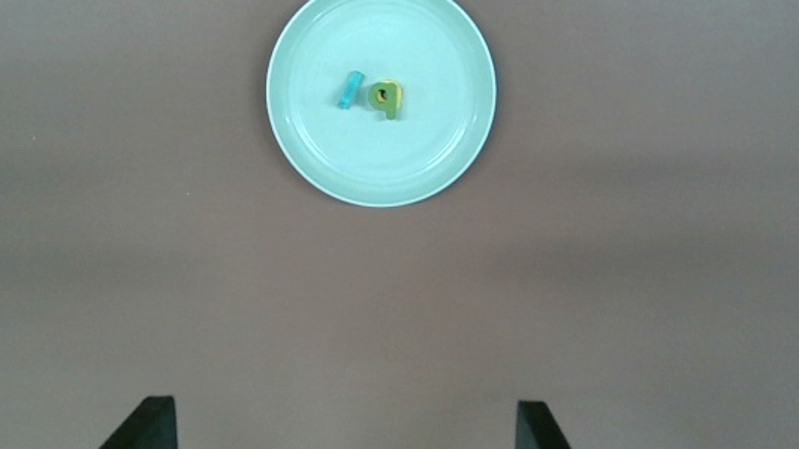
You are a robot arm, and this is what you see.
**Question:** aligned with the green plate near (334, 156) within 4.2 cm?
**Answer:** No.

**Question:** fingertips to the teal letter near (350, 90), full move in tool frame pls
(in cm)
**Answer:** Go 2.0 cm left, 11.8 cm up and 36.3 cm forward.

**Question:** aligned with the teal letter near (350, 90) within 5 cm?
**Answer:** No.

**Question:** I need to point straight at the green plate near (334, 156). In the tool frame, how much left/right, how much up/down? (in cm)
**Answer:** To center the green plate near (334, 156) on the tool axis, the gripper moves 3.7 cm left and 5.9 cm up.

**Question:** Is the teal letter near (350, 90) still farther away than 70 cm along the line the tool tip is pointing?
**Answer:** No.

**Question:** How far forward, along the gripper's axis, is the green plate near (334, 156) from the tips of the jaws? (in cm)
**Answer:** Close to 38.0 cm.

